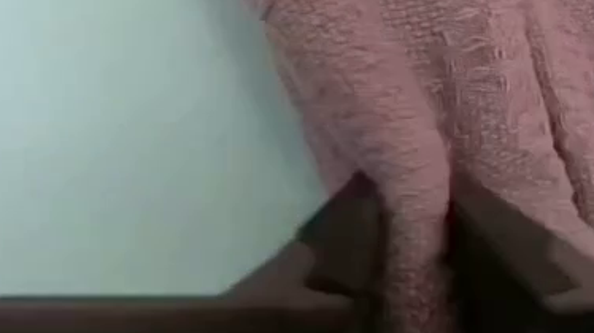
Please say distance from gripper finger tip until the towel at 513,7.
A) 1.4 cm
B) 2.7 cm
C) 5.2 cm
C
